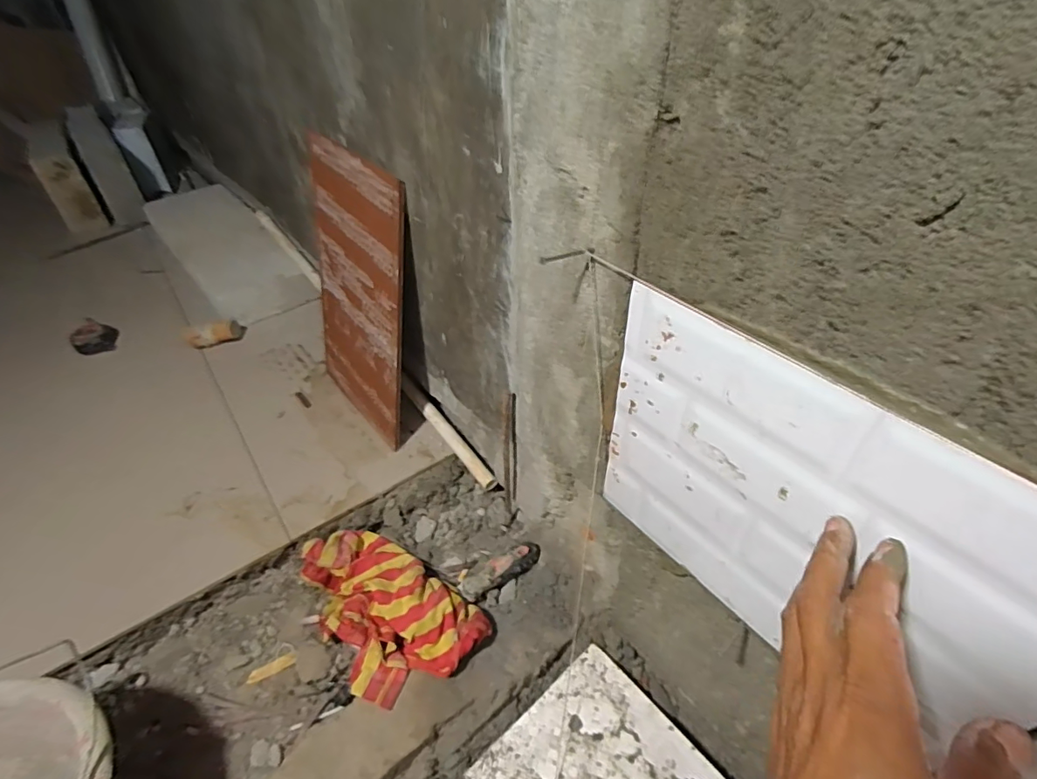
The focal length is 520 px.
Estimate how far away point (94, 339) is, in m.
0.957
